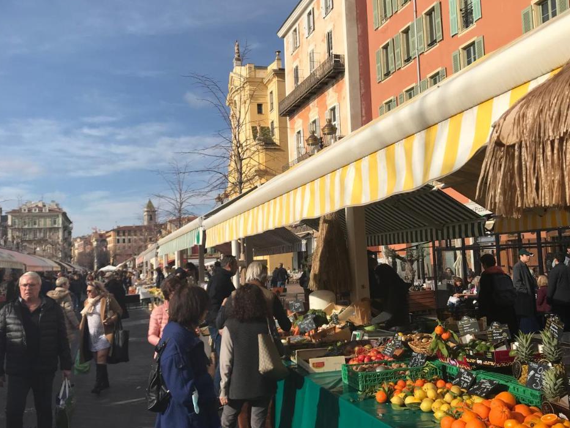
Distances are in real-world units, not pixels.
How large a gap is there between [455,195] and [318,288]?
15019mm

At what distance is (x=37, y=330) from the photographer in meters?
4.91

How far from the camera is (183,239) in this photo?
15161 mm

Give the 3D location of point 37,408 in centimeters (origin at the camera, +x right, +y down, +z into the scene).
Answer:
(-223, 175, 499)

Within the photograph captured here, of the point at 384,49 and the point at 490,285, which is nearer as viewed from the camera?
the point at 490,285

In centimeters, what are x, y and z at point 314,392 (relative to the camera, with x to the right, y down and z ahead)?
(23, 139, 433)

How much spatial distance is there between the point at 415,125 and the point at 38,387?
12.9 feet

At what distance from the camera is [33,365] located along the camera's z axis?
4.85m

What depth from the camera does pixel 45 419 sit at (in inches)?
196

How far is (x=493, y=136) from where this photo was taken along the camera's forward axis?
263 centimetres

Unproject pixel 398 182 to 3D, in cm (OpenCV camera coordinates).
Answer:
(78, -21, 385)

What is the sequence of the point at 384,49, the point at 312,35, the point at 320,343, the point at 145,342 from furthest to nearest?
1. the point at 312,35
2. the point at 384,49
3. the point at 145,342
4. the point at 320,343

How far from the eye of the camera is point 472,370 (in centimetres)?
382

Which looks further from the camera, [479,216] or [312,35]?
[312,35]

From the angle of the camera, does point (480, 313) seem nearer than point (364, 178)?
No

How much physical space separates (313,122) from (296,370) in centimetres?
2800

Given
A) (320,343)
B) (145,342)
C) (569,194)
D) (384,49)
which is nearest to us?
(569,194)

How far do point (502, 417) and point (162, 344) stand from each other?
209 cm

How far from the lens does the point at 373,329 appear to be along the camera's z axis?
603cm

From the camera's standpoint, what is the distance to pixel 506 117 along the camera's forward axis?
260 centimetres

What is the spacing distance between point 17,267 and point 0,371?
2308 cm

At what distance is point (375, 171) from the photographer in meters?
4.19

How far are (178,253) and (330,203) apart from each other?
757 inches
